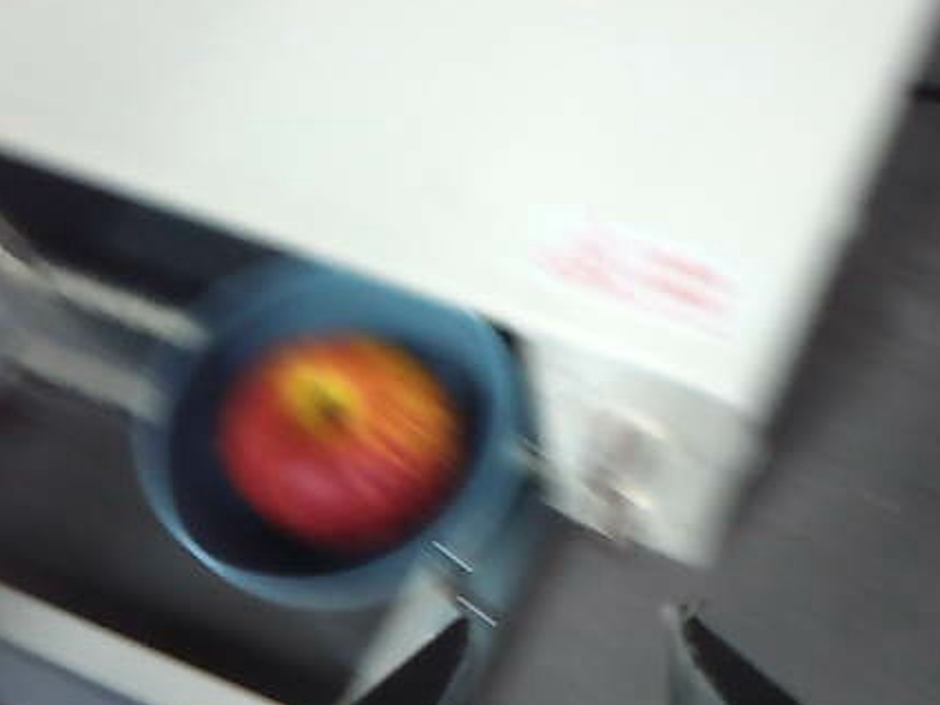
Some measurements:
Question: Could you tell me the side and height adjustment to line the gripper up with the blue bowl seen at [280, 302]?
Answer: Left by 3.8 inches / up by 0.0 inches.

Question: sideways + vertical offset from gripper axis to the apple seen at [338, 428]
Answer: Left by 2.9 inches / down by 1.2 inches.

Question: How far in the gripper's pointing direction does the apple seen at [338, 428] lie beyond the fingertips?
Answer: 6.7 inches.

